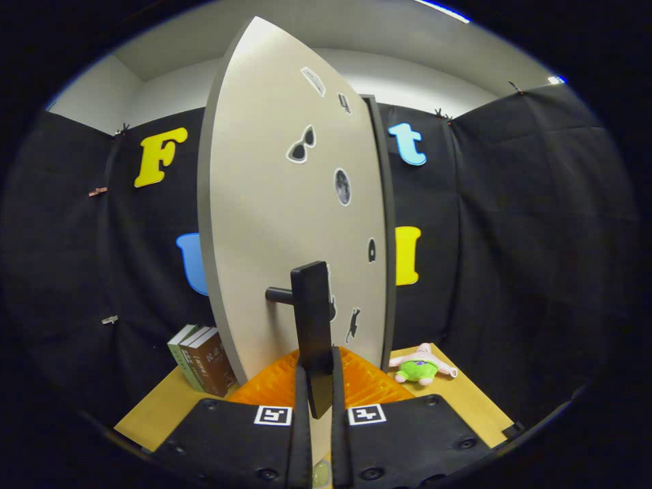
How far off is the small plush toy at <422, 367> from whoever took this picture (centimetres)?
58.5

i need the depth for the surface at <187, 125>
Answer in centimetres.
69.1

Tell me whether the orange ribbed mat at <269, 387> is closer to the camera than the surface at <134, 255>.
yes

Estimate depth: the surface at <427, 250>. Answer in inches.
41.1

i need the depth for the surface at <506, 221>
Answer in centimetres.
73.4

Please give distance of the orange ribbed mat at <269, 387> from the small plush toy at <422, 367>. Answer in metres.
0.724

